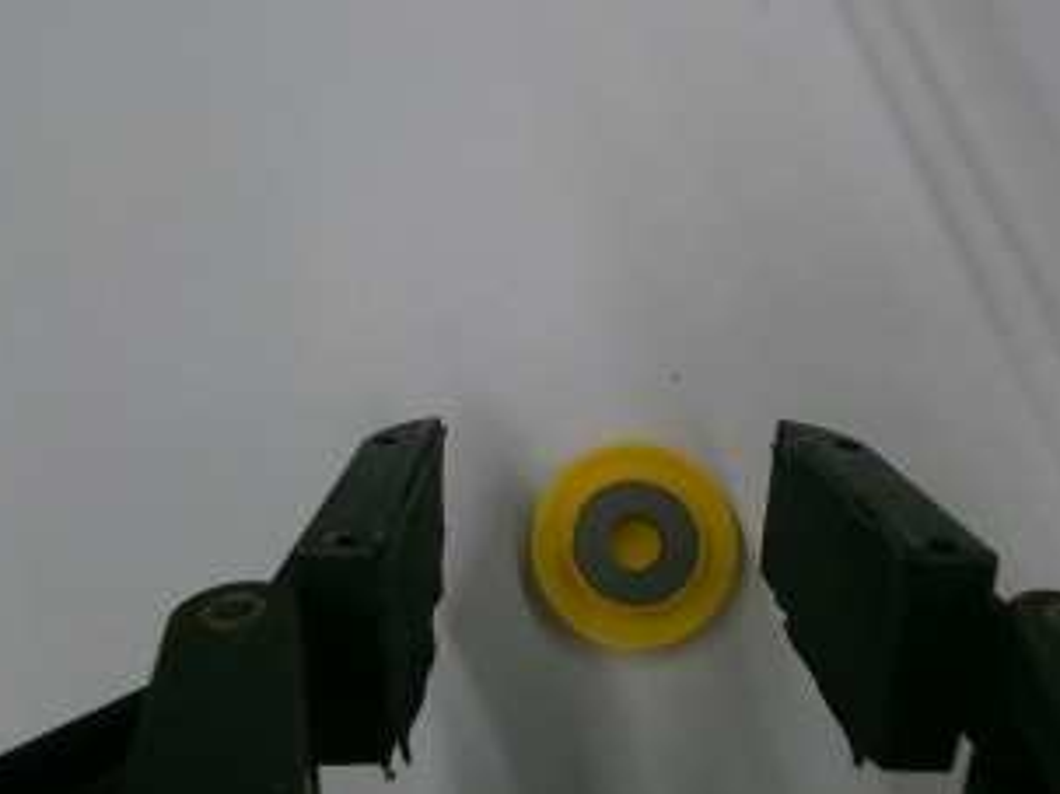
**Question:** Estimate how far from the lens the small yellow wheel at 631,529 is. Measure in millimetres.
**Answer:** The camera is 114 mm from the small yellow wheel at 631,529.

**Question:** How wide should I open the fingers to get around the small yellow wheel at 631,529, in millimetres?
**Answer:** It's about 30 mm across.

